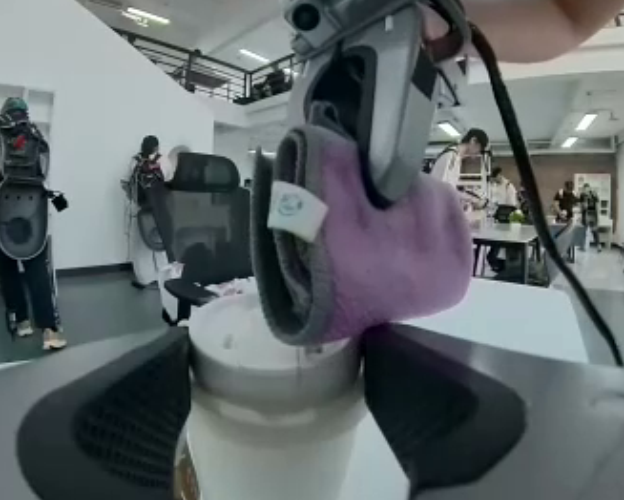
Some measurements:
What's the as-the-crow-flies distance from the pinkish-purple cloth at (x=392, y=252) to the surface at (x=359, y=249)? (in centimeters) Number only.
2.2
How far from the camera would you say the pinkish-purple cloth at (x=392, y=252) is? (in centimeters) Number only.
11.9
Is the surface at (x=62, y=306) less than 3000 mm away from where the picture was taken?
yes
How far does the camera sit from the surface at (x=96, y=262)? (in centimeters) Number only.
275.4
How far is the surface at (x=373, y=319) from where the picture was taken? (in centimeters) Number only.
11.0
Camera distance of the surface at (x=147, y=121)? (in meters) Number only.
2.844
